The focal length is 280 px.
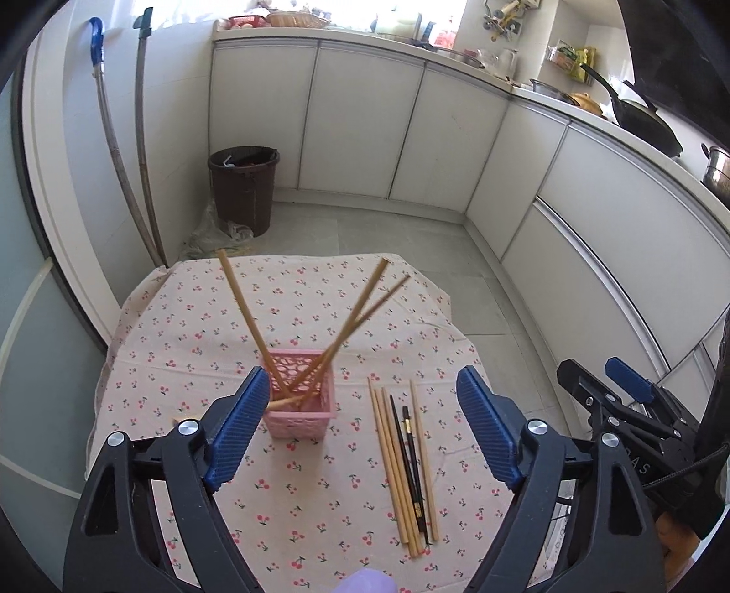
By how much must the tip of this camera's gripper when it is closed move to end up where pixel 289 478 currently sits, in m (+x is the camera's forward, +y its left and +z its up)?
(0.145, 0.090, -0.180)

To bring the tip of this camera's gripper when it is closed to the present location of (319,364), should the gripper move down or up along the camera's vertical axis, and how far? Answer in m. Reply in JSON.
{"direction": "down", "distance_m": 0.037}

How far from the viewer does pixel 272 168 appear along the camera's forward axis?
0.844m

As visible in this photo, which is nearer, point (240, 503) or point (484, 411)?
point (484, 411)

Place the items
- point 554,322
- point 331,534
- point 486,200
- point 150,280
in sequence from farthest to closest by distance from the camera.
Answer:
1. point 486,200
2. point 554,322
3. point 150,280
4. point 331,534

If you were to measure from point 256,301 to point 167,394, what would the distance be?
0.213m

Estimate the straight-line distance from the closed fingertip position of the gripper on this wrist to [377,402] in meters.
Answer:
0.264

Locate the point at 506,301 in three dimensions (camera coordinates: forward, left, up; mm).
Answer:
(1034, -569, -17)

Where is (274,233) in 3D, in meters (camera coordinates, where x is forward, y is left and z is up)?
(1.035, 0.350, 0.249)

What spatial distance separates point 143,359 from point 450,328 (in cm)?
52.4

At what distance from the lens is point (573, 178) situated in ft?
2.116

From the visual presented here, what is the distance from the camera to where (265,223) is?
0.999m

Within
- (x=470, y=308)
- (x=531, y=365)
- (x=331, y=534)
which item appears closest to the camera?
(x=331, y=534)

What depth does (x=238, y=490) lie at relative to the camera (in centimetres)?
24.8

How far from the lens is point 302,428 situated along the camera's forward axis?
28.1 cm

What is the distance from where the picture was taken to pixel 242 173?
30.18 inches

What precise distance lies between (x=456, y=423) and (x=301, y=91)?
111.7 cm

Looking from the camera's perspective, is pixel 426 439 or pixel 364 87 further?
pixel 364 87

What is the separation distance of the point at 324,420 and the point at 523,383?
75.3cm

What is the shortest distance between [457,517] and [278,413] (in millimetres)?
268

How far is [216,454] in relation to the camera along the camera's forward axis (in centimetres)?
6.5

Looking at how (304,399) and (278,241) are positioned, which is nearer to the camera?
(304,399)

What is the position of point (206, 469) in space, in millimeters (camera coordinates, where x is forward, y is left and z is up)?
(60, 45, -49)

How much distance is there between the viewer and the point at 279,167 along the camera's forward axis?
1.046 m

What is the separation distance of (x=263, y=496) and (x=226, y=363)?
19.3 cm

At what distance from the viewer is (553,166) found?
0.722m

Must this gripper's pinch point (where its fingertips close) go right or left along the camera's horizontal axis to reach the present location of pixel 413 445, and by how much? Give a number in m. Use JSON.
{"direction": "right", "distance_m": 0.064}
